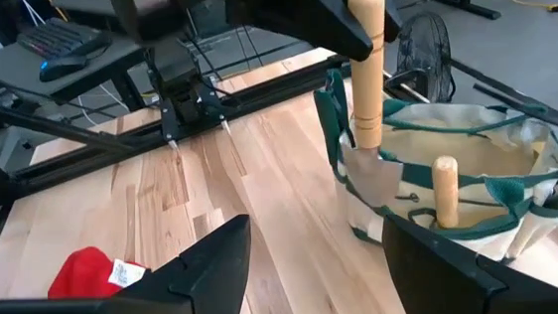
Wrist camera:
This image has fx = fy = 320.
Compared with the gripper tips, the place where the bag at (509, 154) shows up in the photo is higher.
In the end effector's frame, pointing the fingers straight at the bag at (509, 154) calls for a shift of 210 mm to the right and 43 mm down.
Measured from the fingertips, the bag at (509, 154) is 303 mm away.
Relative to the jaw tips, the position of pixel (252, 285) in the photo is lower.
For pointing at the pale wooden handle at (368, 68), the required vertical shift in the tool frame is up.
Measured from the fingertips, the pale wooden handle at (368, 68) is 97 mm away.
